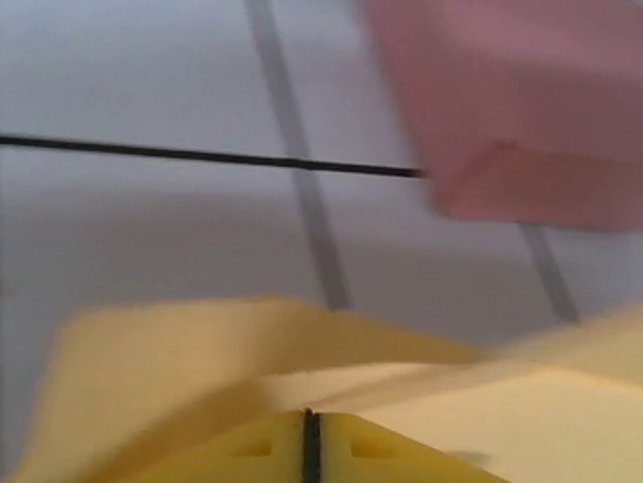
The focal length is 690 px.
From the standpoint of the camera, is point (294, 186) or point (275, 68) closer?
point (294, 186)

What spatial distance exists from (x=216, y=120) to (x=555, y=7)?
0.160 metres

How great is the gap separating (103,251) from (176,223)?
2.3 cm

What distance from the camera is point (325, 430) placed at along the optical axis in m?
0.086

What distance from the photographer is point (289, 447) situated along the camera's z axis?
3.20 inches

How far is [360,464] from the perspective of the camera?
77 mm

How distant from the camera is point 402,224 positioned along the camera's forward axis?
0.241m

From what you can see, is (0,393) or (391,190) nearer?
(0,393)

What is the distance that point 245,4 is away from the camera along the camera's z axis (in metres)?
0.258

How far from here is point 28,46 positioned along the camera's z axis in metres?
0.201

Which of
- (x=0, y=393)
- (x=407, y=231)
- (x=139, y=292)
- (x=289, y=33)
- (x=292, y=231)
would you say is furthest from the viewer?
(x=289, y=33)

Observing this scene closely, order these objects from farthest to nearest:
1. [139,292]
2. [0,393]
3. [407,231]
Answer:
[407,231], [139,292], [0,393]

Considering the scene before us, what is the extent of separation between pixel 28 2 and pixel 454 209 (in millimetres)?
159

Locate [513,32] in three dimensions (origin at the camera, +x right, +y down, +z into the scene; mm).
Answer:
(73, -80, 259)

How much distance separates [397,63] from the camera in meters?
0.272

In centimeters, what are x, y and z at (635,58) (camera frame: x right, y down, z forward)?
(13.8, -8.1, 30.0)

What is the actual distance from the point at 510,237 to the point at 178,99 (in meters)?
0.134

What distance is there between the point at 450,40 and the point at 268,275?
110 millimetres

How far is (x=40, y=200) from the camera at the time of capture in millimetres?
179

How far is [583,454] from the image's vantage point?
0.156 metres

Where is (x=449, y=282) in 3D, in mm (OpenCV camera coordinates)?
(44, 14, 238)

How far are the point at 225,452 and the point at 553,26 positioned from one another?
25.0 centimetres

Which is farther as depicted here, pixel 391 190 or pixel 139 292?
pixel 391 190
